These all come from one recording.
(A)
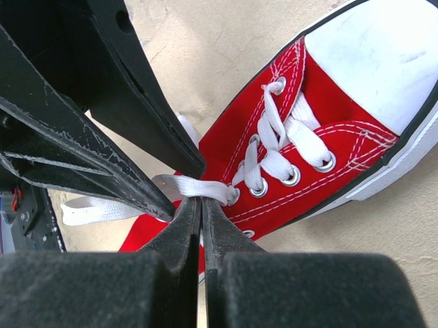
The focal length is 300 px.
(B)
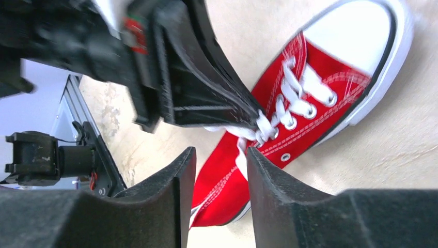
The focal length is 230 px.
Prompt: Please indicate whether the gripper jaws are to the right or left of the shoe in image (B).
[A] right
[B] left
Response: B

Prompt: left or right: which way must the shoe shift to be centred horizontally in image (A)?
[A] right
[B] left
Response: B

